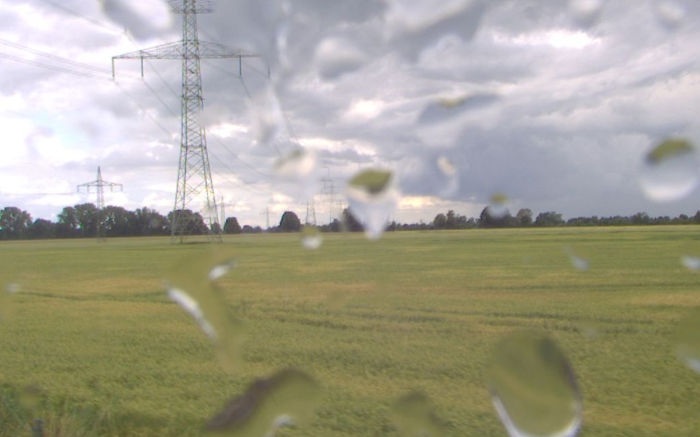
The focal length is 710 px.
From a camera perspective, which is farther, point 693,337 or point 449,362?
point 693,337

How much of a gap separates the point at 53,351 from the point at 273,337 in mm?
4676

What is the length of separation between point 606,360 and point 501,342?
304 centimetres

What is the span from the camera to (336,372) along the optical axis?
41.6ft

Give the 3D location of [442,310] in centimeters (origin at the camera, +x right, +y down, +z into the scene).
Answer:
(293, 279, 2202)

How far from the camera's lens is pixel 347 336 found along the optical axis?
16.8 metres

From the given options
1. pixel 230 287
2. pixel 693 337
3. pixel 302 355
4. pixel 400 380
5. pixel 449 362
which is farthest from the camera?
pixel 230 287

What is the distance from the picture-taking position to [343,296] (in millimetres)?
28093

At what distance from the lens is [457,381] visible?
11718mm

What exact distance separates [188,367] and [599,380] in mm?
7335

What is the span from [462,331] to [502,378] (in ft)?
20.3

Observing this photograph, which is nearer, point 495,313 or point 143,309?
point 495,313

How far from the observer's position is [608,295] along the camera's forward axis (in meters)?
26.5

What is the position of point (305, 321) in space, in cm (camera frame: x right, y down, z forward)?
(-126, 290, 2063)

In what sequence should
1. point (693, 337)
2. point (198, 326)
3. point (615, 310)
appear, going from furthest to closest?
point (615, 310) → point (198, 326) → point (693, 337)

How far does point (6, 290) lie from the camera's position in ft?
119

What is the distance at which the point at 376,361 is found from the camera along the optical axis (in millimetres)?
13112

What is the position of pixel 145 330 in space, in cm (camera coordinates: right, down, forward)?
(-521, 277, 1829)

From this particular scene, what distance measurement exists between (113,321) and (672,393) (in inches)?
621

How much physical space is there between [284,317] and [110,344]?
20.8ft

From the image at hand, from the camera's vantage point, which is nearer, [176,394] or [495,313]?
[176,394]

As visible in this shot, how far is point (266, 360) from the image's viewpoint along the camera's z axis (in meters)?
13.9

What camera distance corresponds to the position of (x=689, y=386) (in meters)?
10.5
